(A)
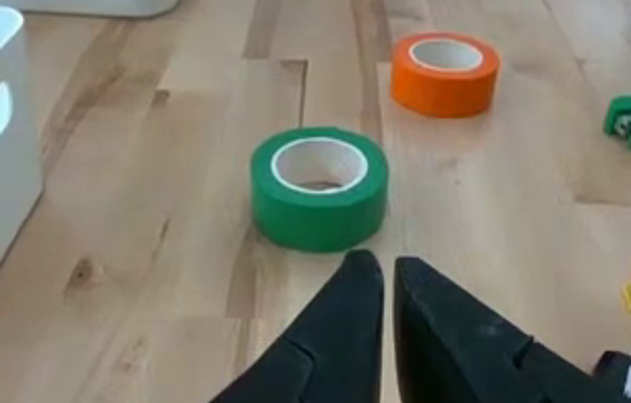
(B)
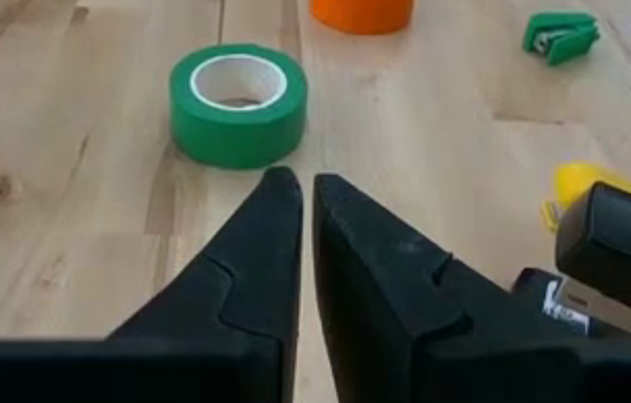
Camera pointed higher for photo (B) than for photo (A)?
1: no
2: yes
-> 1
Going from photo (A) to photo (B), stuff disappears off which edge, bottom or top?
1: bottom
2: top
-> 2
